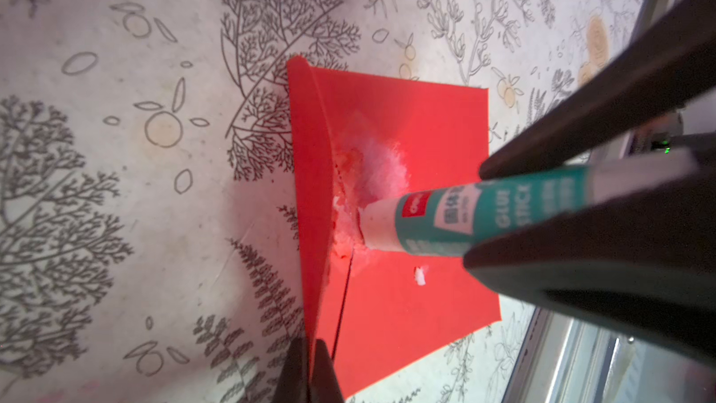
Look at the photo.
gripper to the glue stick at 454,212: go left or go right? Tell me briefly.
From what I can see, right.
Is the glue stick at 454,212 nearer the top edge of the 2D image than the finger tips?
Yes.
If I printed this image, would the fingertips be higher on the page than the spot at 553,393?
Yes.
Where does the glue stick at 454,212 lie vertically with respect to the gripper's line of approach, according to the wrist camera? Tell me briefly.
51 mm up relative to the gripper axis.
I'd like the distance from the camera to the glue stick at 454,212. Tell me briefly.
Roughly 69 mm.
